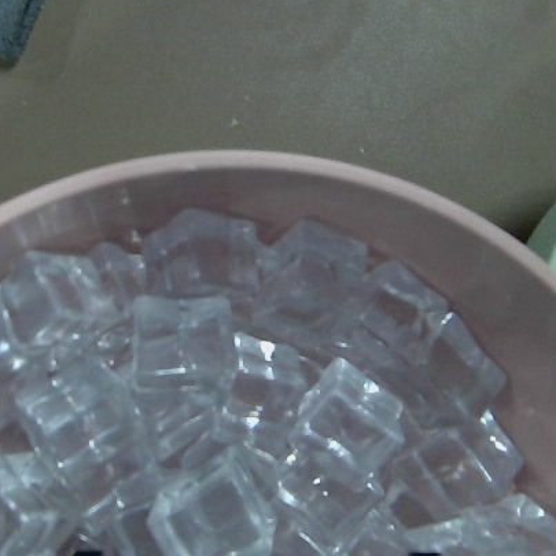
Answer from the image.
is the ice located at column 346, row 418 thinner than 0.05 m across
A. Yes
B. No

A. Yes

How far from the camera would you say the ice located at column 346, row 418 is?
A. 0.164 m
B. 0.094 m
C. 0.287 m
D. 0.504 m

A. 0.164 m

